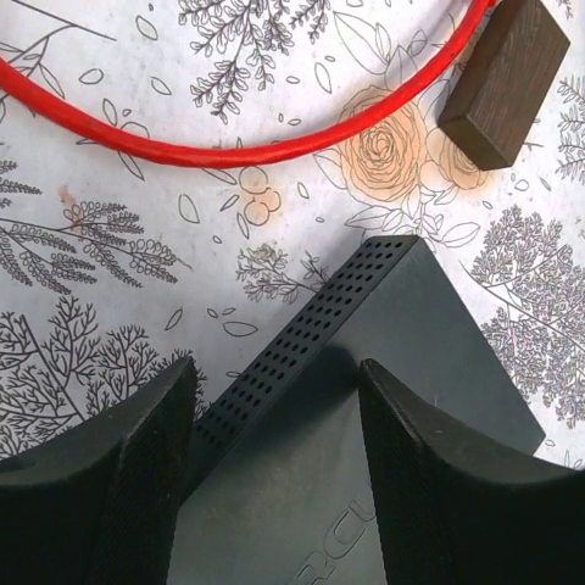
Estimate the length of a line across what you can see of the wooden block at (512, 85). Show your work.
Actual span: about 3.2 cm
Opposite edges: (468, 63), (542, 100)
Apparent span = sqrt((542 - 468)^2 + (100 - 63)^2) = 83 px
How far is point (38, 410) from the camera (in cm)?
13.5
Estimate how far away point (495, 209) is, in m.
0.209
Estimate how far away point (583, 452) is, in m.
0.251
